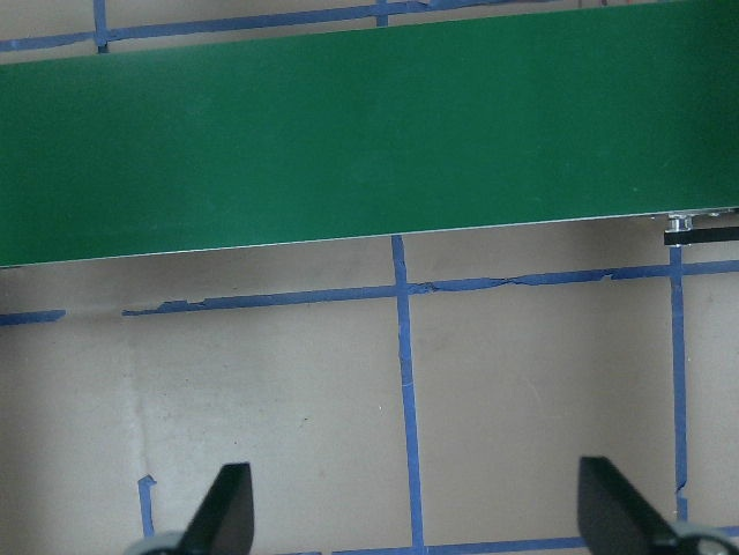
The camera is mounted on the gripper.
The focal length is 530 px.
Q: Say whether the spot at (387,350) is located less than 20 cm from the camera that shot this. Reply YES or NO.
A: NO
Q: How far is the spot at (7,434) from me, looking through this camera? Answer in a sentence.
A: It's 49.3 cm away.
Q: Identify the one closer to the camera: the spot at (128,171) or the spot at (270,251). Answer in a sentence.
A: It's the spot at (128,171).
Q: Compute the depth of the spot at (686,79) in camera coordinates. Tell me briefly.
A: Around 38.6 cm.
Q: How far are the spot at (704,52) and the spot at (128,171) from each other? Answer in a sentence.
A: The distance is about 43.2 cm.
